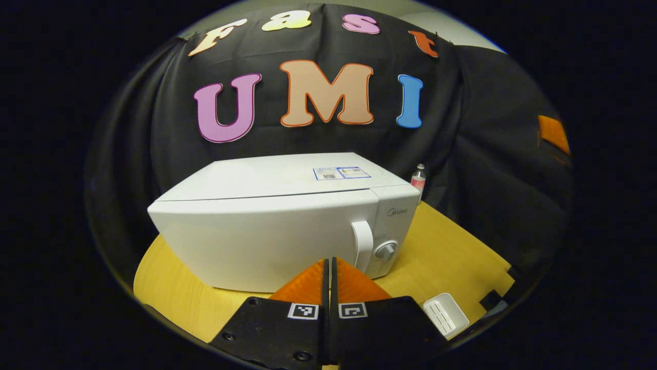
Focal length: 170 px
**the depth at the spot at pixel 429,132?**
61.6 cm

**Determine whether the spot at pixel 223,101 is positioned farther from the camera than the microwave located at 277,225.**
Yes

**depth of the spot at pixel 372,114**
55.3 cm

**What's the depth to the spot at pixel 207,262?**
17.8 cm

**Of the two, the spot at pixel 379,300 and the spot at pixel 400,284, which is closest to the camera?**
The spot at pixel 379,300

